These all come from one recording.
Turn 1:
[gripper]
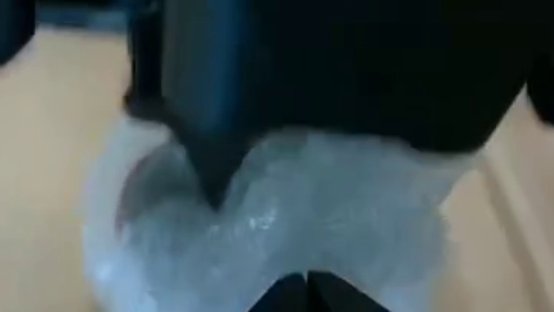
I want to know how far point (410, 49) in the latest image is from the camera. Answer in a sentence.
The distance from the camera to point (410, 49) in the latest image is 68 mm.
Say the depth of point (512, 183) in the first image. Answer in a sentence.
The camera's distance to point (512, 183) in the first image comes out to 328 mm.
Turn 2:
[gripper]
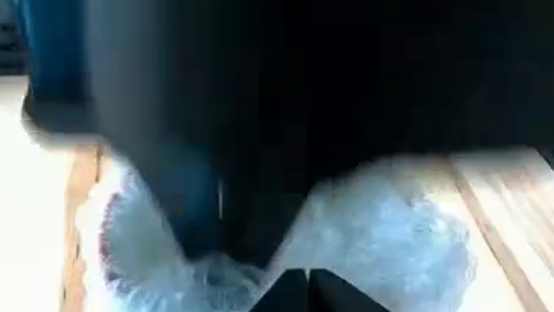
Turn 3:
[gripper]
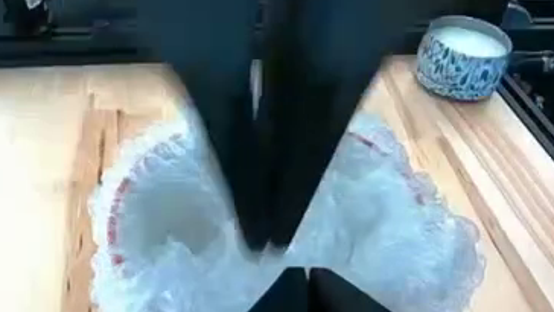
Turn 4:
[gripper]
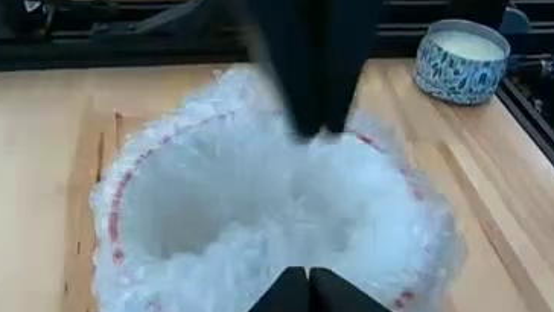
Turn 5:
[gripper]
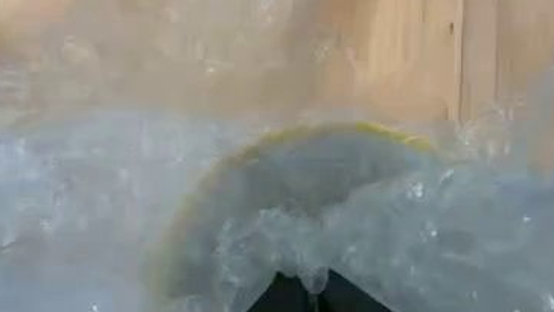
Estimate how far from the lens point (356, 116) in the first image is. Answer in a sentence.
From where the picture was taken, point (356, 116) in the first image is about 70 mm away.
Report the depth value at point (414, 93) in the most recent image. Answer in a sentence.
Point (414, 93) in the most recent image is at a depth of 266 mm.
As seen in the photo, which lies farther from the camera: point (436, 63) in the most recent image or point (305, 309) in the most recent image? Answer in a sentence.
Looking at point (436, 63) in the most recent image and point (305, 309) in the most recent image, the one further back is point (436, 63) in the most recent image.
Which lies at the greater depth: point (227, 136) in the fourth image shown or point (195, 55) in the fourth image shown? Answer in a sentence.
Between point (227, 136) in the fourth image shown and point (195, 55) in the fourth image shown, the greater distance from the camera belongs to point (195, 55) in the fourth image shown.
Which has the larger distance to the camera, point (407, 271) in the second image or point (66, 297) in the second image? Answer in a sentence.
Of point (407, 271) in the second image and point (66, 297) in the second image, the more remote from the camera is point (66, 297) in the second image.
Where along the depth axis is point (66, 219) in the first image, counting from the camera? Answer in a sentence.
The depth of point (66, 219) in the first image is 270 mm.
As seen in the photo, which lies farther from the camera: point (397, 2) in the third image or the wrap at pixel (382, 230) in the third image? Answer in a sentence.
Seen from the camera, of point (397, 2) in the third image and the wrap at pixel (382, 230) in the third image the further one is the wrap at pixel (382, 230) in the third image.
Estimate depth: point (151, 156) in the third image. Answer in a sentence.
The estimated depth of point (151, 156) in the third image from the camera is 135 mm.
